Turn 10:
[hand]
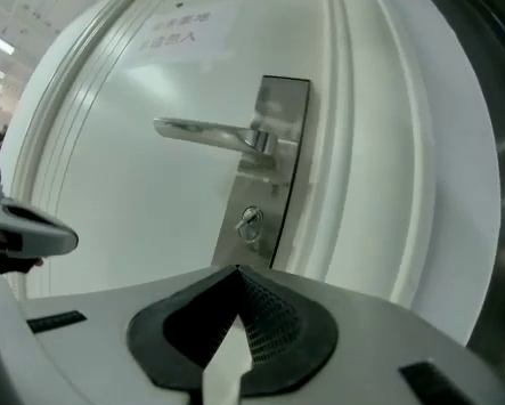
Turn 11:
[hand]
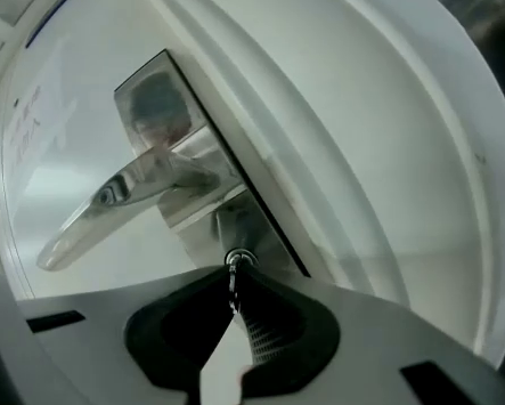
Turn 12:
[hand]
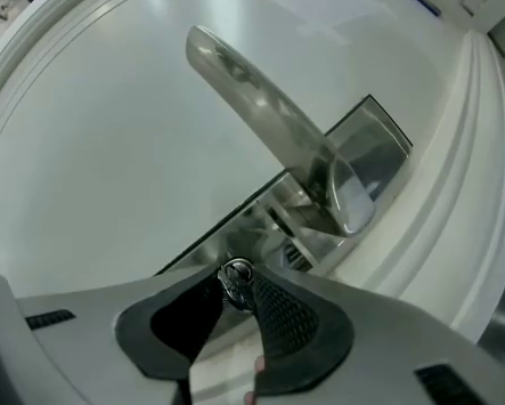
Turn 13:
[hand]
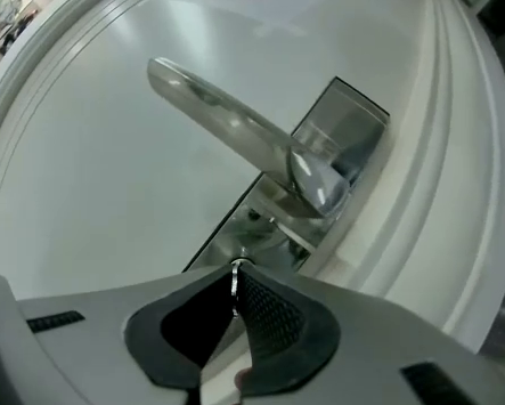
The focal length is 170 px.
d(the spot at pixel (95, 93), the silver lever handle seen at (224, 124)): 9.5 in
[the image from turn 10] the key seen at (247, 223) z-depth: 7.6 in
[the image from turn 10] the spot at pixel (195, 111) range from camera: 9.0 in
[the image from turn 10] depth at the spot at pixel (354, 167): 6.0 in
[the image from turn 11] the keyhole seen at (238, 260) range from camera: 4.6 in
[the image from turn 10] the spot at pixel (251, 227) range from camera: 7.5 in
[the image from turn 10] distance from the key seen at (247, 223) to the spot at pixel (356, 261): 4.5 in
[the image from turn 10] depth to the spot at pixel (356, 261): 5.5 in
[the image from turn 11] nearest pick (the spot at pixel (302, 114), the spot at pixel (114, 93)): The spot at pixel (302, 114)
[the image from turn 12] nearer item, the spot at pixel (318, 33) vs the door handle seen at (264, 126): The door handle seen at (264, 126)
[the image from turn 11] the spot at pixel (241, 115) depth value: 3.9 in
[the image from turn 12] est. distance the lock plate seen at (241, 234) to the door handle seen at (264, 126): 3.0 in
